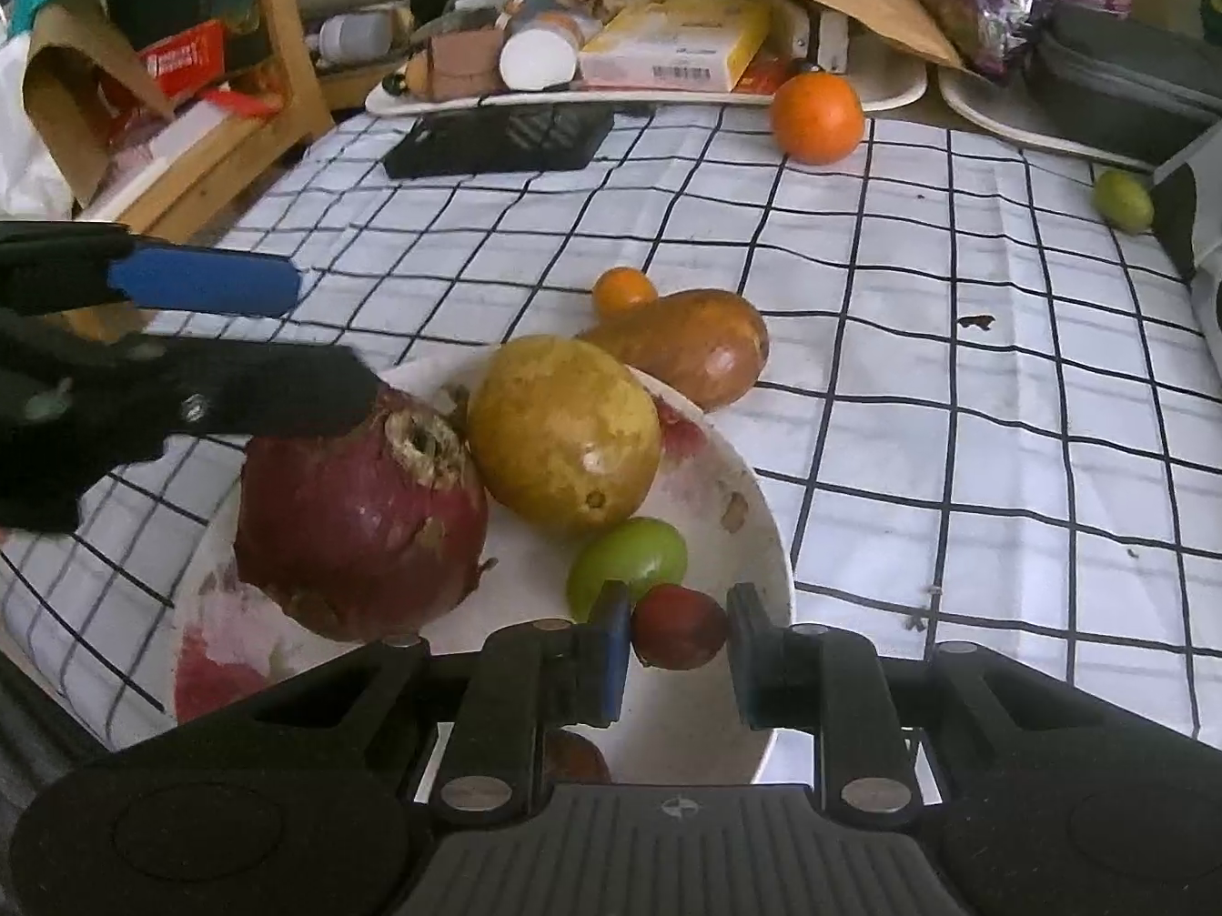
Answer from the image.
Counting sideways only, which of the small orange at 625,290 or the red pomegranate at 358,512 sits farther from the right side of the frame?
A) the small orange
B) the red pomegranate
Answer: B)
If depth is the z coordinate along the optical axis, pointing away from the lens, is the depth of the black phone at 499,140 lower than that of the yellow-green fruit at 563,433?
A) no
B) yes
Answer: A)
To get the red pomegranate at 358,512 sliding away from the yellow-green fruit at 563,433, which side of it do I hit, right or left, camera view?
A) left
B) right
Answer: B)
